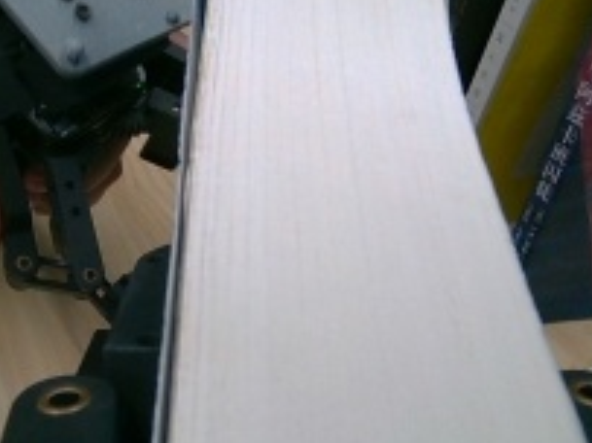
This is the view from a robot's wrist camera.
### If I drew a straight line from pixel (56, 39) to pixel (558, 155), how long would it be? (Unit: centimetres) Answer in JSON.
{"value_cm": 22.4}

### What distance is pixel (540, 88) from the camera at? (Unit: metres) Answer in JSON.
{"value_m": 0.326}

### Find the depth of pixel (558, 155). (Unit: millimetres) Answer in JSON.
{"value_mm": 297}

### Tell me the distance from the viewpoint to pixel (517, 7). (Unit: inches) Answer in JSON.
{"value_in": 11.5}

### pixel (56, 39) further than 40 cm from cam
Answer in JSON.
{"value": false}

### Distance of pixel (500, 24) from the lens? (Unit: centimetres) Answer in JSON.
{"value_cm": 30.3}

